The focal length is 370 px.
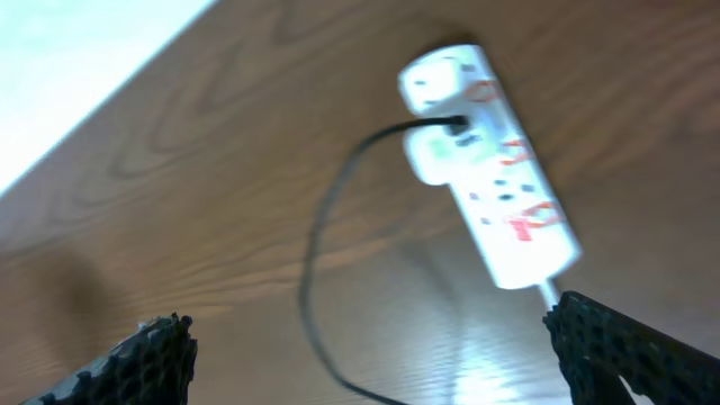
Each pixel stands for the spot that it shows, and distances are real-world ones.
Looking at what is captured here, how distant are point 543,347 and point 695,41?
29.7cm

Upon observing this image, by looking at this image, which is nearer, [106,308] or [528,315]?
[528,315]

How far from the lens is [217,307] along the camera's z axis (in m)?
0.467

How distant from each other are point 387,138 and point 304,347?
0.823ft

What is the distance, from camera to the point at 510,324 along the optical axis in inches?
12.57

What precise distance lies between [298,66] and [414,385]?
0.350m

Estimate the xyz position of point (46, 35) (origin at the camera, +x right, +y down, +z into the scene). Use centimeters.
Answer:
(-33.7, -18.0, 39.4)

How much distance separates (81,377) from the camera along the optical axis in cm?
6.6

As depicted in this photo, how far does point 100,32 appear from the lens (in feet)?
1.371

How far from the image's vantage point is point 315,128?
0.389 m

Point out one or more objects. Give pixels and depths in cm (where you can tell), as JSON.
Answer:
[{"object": "socket", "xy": [489, 169], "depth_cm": 29.2}, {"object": "cable", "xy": [308, 266]}]

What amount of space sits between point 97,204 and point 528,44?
2.025ft

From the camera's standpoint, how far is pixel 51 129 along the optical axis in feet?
1.806

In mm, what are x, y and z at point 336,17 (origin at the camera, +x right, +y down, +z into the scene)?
(-20, -187, 370)

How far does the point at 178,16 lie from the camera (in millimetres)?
441

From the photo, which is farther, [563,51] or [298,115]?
[298,115]

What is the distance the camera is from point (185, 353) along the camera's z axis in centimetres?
9.8
